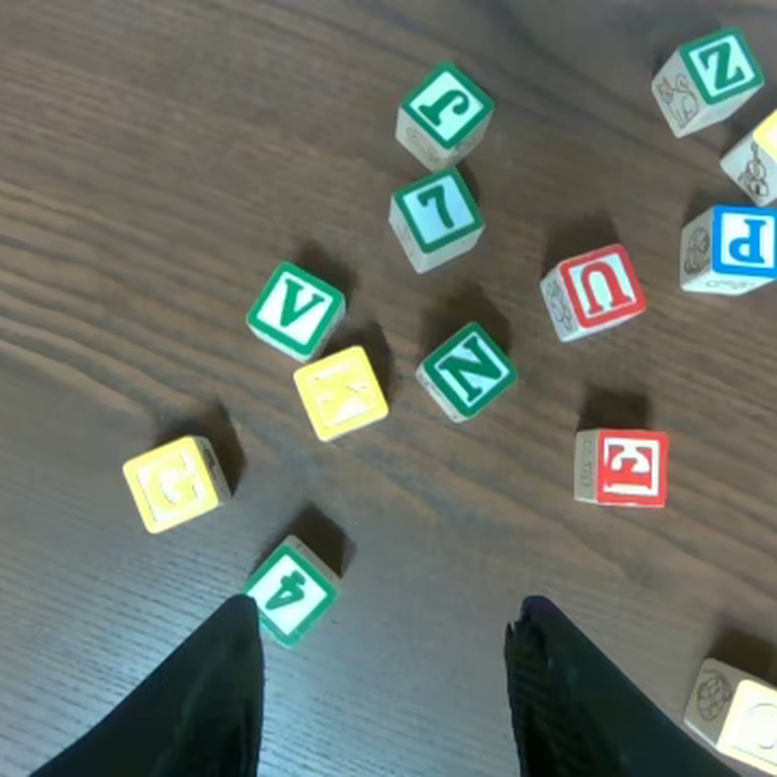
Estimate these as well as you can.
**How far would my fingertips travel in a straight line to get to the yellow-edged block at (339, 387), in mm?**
Roughly 190 mm.

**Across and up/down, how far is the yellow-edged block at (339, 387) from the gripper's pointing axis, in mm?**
Left by 16 mm; down by 51 mm.

